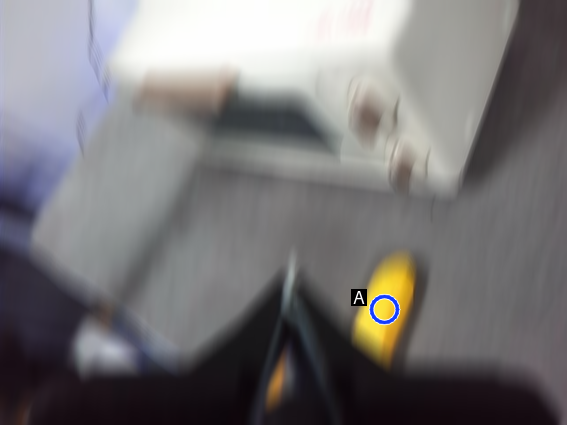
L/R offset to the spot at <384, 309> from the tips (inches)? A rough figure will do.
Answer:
right: 3
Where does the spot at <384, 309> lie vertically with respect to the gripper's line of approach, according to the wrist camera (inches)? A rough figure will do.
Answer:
down: 5
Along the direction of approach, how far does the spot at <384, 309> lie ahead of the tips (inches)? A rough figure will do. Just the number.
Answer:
7
